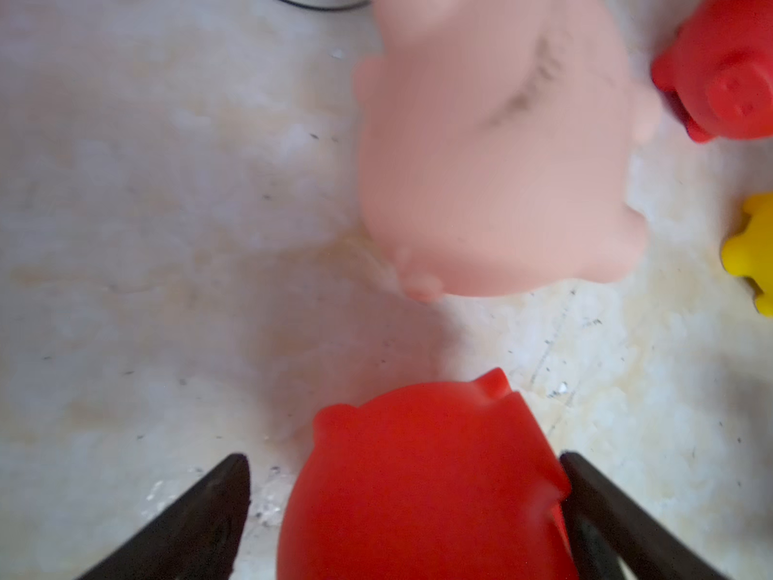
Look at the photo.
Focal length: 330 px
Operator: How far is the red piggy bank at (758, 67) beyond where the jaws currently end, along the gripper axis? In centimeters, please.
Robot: 14.9 cm
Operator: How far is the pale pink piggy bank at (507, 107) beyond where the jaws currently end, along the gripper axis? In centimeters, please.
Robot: 3.9 cm
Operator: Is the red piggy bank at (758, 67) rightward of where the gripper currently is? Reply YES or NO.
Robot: YES
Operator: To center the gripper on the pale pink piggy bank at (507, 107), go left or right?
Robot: right
